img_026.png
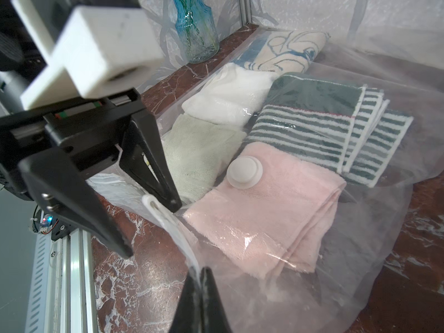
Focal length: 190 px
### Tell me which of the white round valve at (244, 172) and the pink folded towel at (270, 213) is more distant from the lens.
the white round valve

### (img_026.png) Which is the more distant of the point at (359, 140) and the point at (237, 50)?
the point at (237, 50)

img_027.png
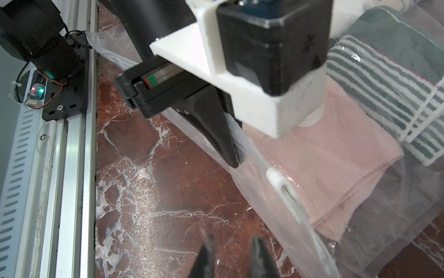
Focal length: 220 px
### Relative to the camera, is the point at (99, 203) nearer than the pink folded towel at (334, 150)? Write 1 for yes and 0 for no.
0

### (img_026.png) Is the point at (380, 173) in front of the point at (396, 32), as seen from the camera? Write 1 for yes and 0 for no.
1

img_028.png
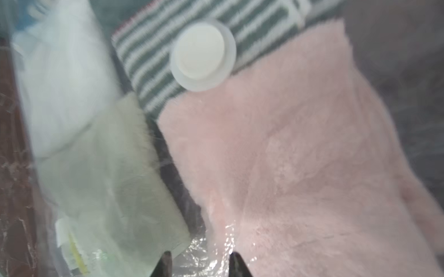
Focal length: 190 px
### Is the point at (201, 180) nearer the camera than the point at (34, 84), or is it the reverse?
the point at (201, 180)

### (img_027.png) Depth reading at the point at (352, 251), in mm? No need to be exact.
about 261 millimeters

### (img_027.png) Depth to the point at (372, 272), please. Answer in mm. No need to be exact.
about 252 millimeters

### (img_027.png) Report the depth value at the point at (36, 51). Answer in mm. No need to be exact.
about 349 millimeters

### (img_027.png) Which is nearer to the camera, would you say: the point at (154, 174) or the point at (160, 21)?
the point at (160, 21)

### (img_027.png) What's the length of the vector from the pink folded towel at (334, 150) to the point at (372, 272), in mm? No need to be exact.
about 128 millimeters

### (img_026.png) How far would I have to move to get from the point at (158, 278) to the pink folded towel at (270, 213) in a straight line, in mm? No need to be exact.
about 199 millimeters

